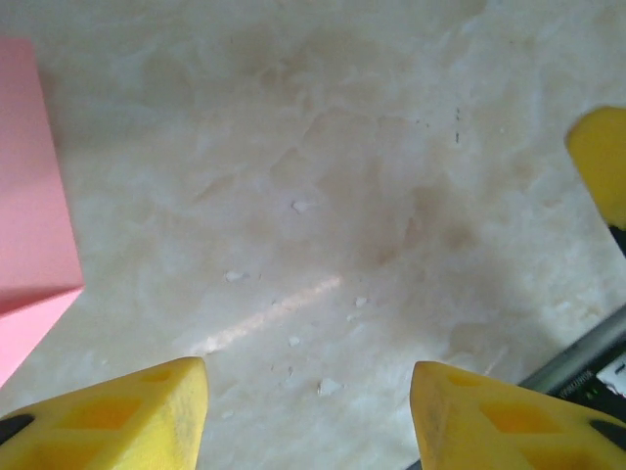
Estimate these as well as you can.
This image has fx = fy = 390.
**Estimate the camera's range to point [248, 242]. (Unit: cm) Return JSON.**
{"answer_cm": 20.2}

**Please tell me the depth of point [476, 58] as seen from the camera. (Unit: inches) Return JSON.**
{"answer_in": 9.4}

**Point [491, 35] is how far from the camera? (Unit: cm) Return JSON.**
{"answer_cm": 24.0}

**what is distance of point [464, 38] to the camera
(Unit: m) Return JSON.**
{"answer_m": 0.233}

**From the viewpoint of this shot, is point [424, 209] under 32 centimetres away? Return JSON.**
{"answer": true}

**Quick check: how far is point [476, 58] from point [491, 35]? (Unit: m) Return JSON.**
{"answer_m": 0.018}

